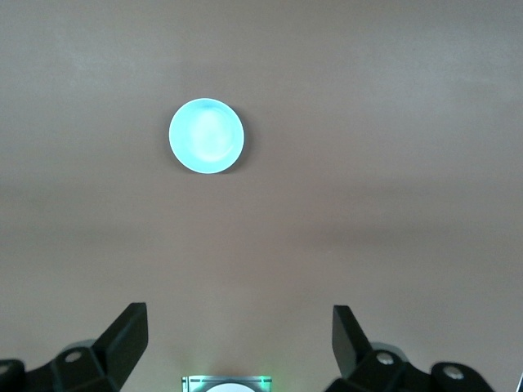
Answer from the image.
| the blue bowl @ (206, 130) distance from fingertips | 42.7 centimetres |
